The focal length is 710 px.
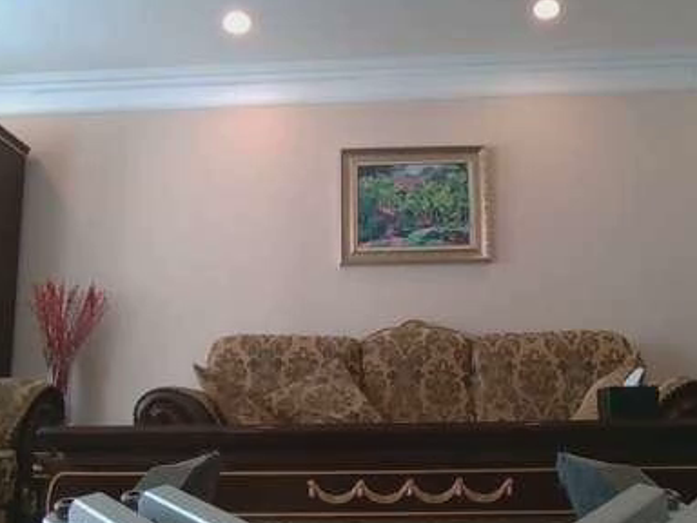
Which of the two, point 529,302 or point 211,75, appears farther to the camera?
point 211,75

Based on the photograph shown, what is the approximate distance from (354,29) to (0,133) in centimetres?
188.0

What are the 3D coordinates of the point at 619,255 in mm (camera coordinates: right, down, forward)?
(1391, -32, 3623)

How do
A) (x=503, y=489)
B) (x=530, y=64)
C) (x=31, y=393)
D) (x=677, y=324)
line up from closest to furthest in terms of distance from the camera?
(x=503, y=489) < (x=31, y=393) < (x=677, y=324) < (x=530, y=64)

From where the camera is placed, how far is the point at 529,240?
3675mm

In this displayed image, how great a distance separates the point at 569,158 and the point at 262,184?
1633 mm

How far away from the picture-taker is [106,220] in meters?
3.858

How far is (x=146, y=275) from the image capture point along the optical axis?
148.69 inches

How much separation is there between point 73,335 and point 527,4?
109.14 inches

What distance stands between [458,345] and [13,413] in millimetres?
1940

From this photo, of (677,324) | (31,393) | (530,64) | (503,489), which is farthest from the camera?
(530,64)

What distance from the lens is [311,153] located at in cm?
386.5

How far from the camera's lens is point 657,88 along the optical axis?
382.0 centimetres

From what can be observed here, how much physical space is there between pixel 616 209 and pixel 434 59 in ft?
4.134

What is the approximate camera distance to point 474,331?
11.775 ft

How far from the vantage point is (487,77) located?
3.888m

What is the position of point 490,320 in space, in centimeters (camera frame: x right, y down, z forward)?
(72.5, 30.2, 359.8)

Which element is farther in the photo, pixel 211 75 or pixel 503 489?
pixel 211 75

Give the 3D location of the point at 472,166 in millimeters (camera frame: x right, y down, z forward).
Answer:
(656, -501, 3775)

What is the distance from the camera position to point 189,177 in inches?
152.79

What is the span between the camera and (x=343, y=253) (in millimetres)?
3720

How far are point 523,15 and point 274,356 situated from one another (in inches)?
81.16

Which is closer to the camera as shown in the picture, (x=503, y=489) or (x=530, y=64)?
(x=503, y=489)
